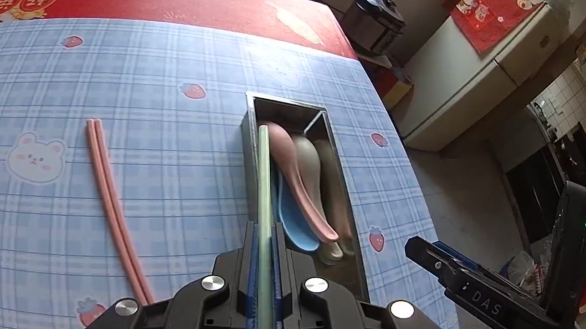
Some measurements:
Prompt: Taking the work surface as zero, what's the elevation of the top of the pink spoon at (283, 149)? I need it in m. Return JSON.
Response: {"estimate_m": 0.031}

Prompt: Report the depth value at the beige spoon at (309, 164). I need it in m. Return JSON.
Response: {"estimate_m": 0.285}

